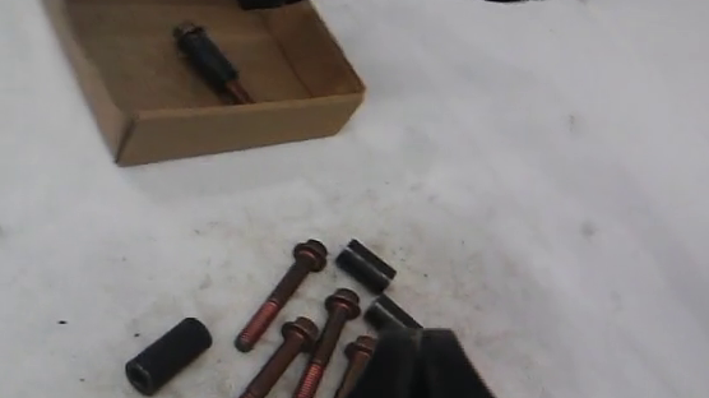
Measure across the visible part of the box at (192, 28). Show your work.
Real size ≈ 16.9 cm
Endpoints: (63, 47), (316, 10)
Size in the image = √((316 − 63)² + (47 − 10)²) = 256 px
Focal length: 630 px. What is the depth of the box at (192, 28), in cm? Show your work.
Distance from the camera = focal length × real size / size in the image = 630 × 16.9 / 256 = 41.6 cm
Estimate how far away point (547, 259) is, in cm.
47.1
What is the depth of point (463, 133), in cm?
52.1
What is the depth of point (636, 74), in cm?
77.1
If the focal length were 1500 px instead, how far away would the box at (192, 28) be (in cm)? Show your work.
Distance from the camera = focal length × real size / size in the image = 1500 × 16.9 / 256 = 99.0 cm
